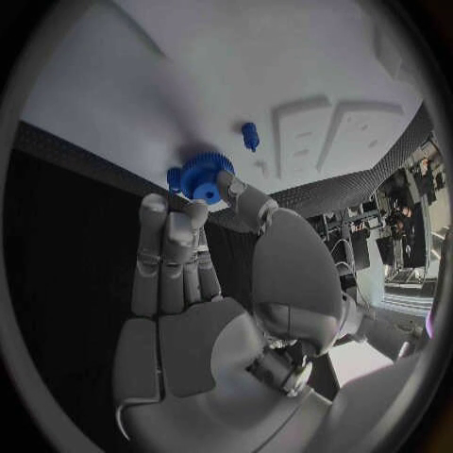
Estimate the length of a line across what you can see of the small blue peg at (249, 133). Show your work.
True span ≈ 2.3 cm
Opposite edges: (247, 122), (254, 151)
Apparent span = sqrt((254 - 247)^2 + (151 - 122)^2) = 30 px
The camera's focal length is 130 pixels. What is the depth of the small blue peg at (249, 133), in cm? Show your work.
Depth = focal length * true span / apparent span = 130 * 2.3 / 30 = 10.0 cm
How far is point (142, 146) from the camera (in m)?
0.100
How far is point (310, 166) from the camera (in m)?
0.157
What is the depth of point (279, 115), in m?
0.085
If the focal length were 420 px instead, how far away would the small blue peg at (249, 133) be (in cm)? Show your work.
Depth = focal length * true span / apparent span = 420 * 2.3 / 30 = 32.2 cm
